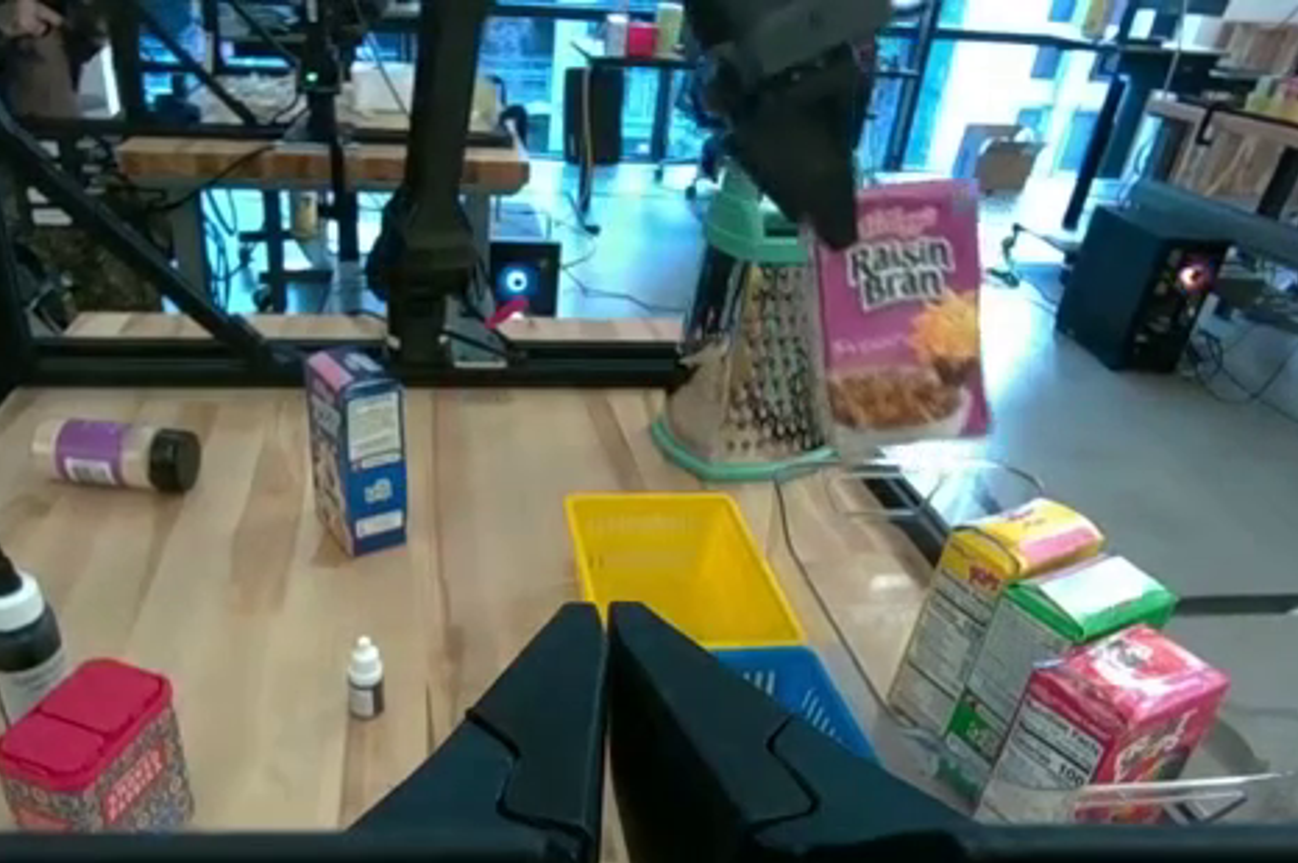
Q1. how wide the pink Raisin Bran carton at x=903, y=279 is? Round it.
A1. 3 inches

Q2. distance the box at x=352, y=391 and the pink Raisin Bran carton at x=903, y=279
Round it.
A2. 12 inches

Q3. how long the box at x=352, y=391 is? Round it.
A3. 5 inches

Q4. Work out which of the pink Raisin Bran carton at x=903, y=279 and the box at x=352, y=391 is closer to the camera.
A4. the pink Raisin Bran carton

